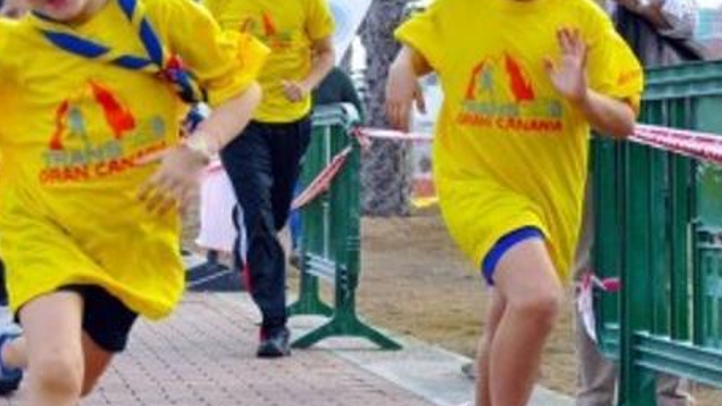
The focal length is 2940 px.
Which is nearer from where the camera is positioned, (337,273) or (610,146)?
(610,146)

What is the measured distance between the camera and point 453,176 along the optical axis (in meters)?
8.25

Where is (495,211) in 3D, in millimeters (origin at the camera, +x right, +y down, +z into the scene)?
(369, 24, 8052)

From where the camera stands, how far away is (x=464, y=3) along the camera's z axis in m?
8.30

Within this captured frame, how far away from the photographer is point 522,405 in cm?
805

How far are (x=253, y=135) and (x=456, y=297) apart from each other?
576cm

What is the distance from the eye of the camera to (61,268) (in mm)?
6566

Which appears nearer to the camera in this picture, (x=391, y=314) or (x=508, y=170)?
(x=508, y=170)

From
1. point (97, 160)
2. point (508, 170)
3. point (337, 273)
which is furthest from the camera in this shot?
point (337, 273)

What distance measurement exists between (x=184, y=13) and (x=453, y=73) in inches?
60.7

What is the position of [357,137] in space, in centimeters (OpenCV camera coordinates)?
(-2, -33, 1488)

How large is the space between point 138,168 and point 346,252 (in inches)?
321

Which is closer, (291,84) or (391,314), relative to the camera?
(291,84)

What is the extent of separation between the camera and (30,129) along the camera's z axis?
265 inches

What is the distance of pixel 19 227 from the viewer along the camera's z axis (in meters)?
6.72

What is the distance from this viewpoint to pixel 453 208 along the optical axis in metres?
8.20

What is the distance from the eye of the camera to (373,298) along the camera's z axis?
1931 centimetres

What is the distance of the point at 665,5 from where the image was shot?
9.69 meters

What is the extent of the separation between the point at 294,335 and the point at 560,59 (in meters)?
7.54

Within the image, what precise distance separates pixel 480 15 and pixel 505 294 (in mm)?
813

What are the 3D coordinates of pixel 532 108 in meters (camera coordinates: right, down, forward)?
(0.47, -0.26, 8.12)

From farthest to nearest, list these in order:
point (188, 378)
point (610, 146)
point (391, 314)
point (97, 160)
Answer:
point (391, 314), point (188, 378), point (610, 146), point (97, 160)

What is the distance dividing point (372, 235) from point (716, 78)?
20.3 m
